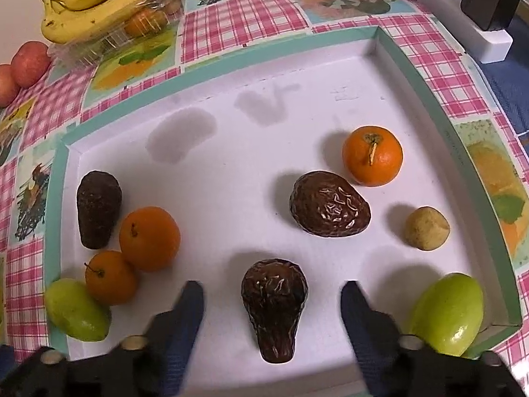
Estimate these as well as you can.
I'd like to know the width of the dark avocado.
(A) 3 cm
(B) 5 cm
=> (A) 3 cm
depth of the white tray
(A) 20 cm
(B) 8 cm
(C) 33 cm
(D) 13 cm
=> (A) 20 cm
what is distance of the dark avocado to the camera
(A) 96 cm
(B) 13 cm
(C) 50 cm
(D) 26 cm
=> (B) 13 cm
